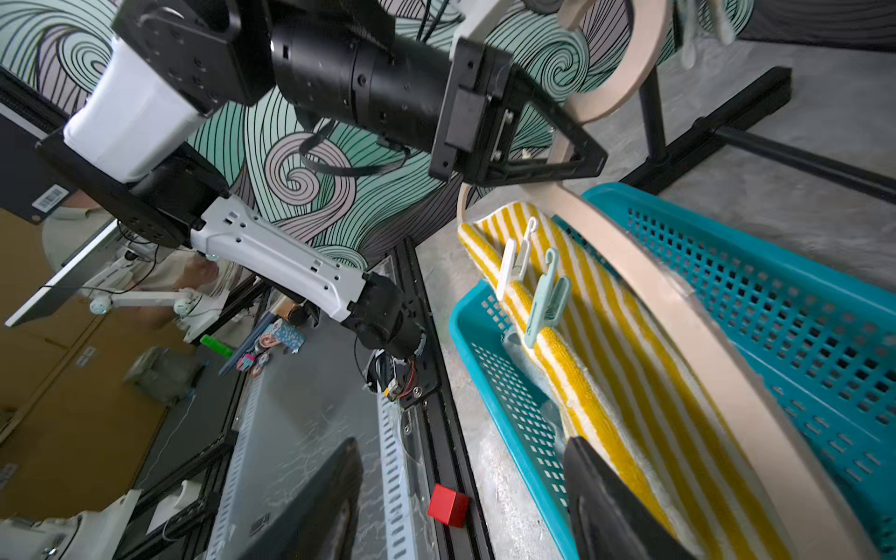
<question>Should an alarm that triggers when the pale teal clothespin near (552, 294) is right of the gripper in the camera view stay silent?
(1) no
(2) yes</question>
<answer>1</answer>
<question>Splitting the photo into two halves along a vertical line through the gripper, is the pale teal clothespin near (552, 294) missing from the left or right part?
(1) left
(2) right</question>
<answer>1</answer>
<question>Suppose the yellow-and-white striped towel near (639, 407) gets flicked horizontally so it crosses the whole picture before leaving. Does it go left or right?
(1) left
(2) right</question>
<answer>1</answer>
